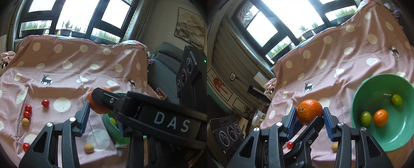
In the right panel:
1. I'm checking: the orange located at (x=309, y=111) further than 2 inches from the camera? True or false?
True.
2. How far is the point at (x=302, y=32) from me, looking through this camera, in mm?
About 1050 millimeters.
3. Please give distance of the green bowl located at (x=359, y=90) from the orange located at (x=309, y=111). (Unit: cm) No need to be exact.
Straight line: 16 centimeters.
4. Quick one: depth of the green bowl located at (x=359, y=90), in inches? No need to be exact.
7 inches, roughly.
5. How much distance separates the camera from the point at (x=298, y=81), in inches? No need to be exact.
The depth is 23 inches.
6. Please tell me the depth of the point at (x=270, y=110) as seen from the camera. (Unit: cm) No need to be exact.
It's roughly 53 centimeters from the lens.
